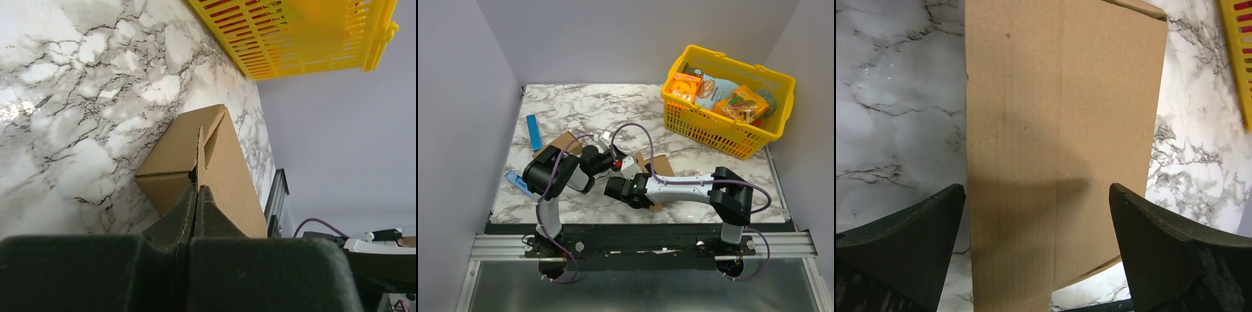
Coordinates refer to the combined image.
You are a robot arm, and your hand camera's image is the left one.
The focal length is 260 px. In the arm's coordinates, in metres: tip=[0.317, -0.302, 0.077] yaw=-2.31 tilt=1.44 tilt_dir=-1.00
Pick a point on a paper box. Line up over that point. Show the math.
Paper box: pixel (224, 166)
Going straight down, the gripper lands at: (118, 202)
Error right in the picture ≈ 0.051 m
Error up in the picture ≈ 0.034 m
Picture right, in the arm's axes = (cos(yaw), sin(yaw)) = (cos(-2.31), sin(-2.31)) = (-0.674, -0.739)
Picture up, in the arm's axes = (-sin(yaw), cos(yaw)) = (0.739, -0.674)
Move = error right * picture right + error up * picture up = 0.051 * (-0.674, -0.739) + 0.034 * (0.739, -0.674) = (-0.009, -0.061) m
New position = tip + move = (0.317, -0.302) + (-0.009, -0.061) = (0.308, -0.363) m
Distance to move = sqrt((-0.009)^2 + (-0.061)^2) = 0.062 m
Lined up to begin with (within 0.02 m)? 0.062 >= 0.02, so no
